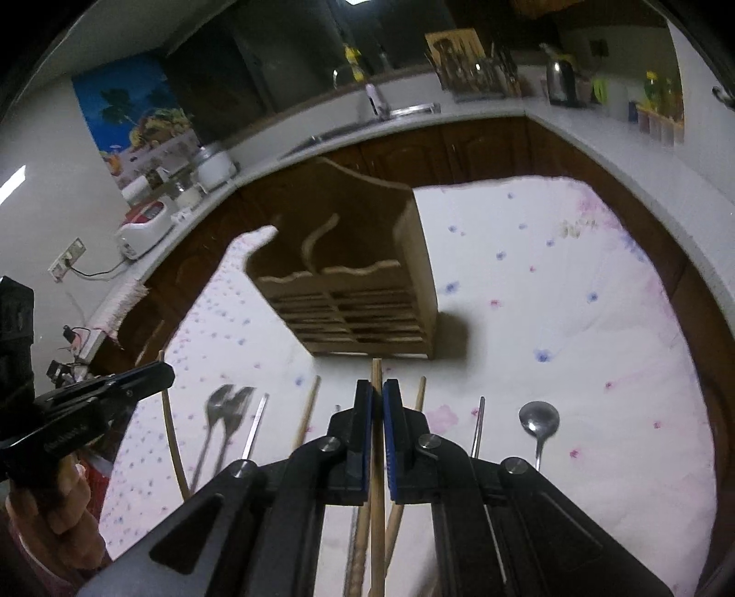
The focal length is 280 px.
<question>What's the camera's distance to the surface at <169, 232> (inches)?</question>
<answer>Roughly 43.6 in</answer>
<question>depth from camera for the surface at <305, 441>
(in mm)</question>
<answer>Roughly 246 mm</answer>
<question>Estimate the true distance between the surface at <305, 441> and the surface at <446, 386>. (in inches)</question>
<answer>Roughly 5.6 in</answer>
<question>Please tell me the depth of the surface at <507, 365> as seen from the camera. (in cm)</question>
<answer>Roughly 23.2 cm</answer>
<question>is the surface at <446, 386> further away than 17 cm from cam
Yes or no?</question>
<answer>Yes</answer>
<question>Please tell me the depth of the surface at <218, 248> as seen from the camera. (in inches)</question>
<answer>Roughly 46.8 in</answer>
